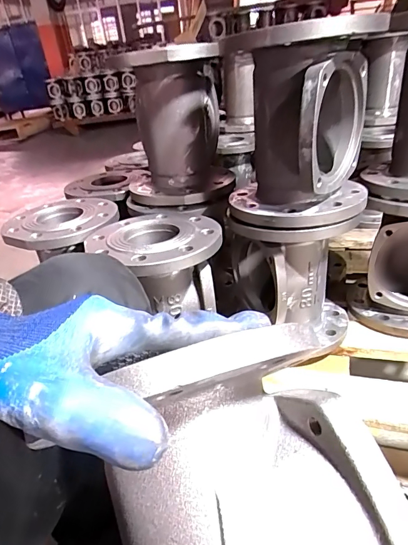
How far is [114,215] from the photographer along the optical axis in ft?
2.11

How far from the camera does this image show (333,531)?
0.17 meters

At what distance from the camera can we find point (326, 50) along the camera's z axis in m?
0.44

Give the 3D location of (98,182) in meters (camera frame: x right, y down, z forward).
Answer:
(-0.229, -0.193, 0.834)

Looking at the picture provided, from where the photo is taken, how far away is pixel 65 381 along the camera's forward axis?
0.15m

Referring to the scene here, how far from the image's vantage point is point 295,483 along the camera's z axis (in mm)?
192

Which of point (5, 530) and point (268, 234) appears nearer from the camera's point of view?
point (5, 530)

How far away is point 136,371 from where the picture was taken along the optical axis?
0.537 ft

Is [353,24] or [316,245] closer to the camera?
[353,24]

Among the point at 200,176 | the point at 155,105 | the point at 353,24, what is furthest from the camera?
the point at 200,176

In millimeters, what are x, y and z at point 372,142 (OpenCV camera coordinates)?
(370, -282, 878)

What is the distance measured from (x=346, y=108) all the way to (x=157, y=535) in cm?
53.1

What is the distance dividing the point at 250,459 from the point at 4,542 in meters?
0.18

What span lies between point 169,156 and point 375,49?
0.66m

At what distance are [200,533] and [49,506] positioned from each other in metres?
0.16

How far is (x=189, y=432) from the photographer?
0.635ft

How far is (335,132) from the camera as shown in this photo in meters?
0.55

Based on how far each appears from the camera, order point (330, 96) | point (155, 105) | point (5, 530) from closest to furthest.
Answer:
point (5, 530) < point (330, 96) < point (155, 105)

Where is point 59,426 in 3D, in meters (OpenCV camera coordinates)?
(-0.056, 0.060, 0.141)

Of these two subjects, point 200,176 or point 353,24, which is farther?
point 200,176

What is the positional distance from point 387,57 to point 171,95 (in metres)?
0.67

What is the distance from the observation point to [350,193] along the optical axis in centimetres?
55.1

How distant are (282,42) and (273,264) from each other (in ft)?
0.86
